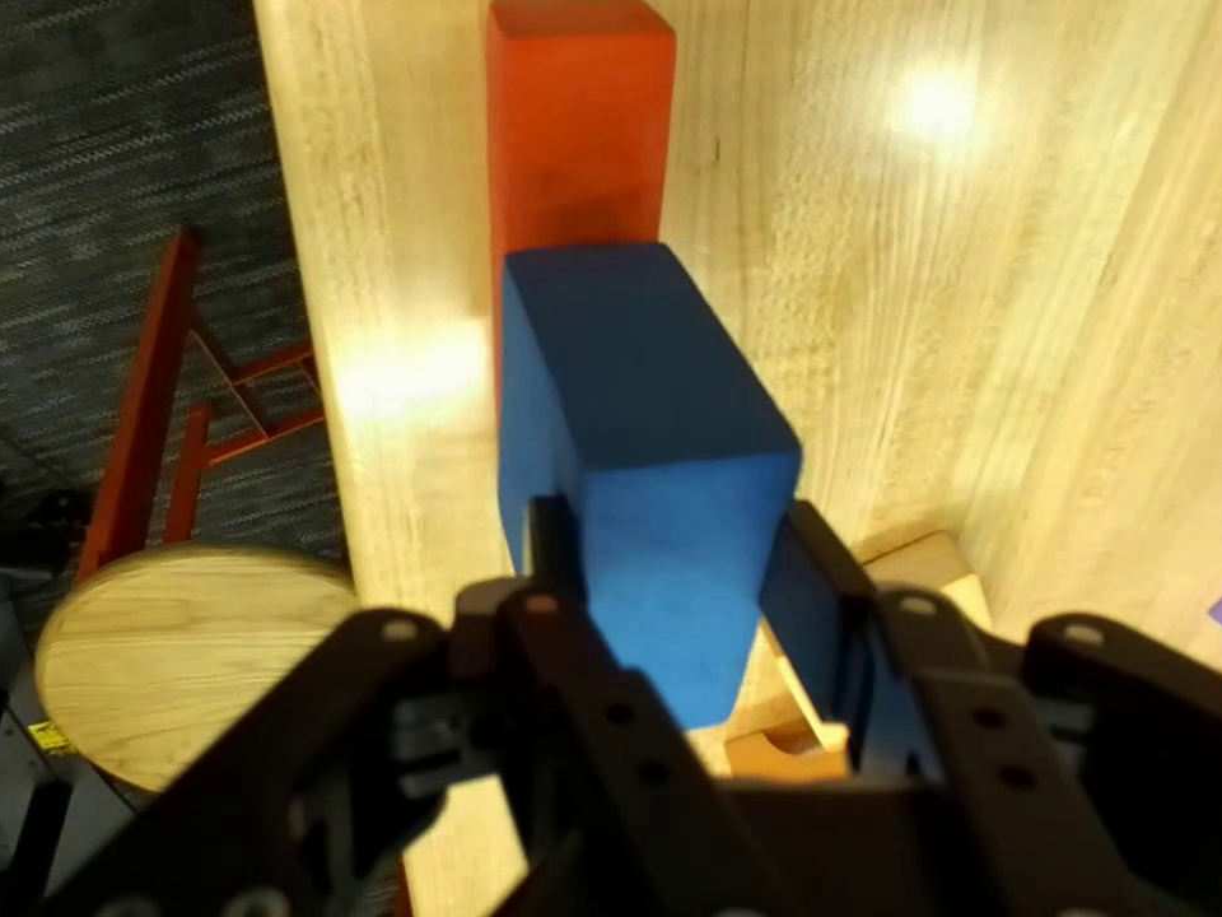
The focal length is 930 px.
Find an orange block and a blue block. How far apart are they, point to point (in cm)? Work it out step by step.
Orange block: pixel (583, 52), depth ≈ 19.4 cm
Blue block: pixel (644, 428), depth ≈ 15.0 cm
Difference across the image ≈ 8.0 cm
Depth difference = 19.4 - 15.0 = 4.4 cm
Straight-line distance = √(difference across the image² + depth difference²) = √(8.0² + 4.4²) = 9.1 cm
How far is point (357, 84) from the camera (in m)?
0.236
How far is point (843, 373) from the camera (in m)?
0.293
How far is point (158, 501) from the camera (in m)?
1.450
